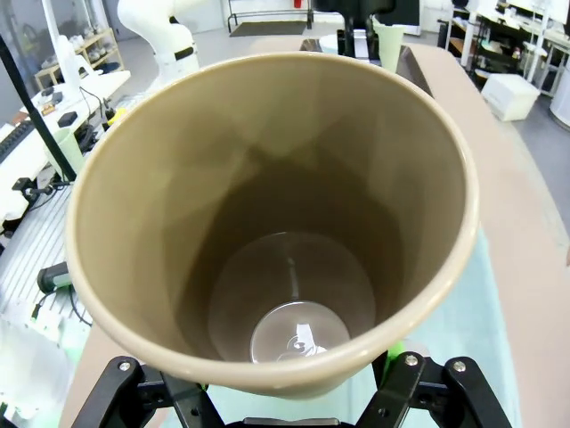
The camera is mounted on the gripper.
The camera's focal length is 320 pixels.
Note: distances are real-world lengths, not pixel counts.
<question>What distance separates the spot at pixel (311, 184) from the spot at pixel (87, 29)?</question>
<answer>around 369.4 cm</answer>
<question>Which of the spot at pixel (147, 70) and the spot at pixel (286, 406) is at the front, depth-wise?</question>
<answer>the spot at pixel (286, 406)</answer>
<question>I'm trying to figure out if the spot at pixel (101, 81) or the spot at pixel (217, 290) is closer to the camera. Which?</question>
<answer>the spot at pixel (217, 290)</answer>
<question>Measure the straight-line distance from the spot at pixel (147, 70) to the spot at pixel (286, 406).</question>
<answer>around 360.7 cm</answer>
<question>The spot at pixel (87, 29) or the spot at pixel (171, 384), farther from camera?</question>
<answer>the spot at pixel (87, 29)</answer>
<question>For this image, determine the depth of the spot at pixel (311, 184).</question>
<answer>around 14.5 cm</answer>
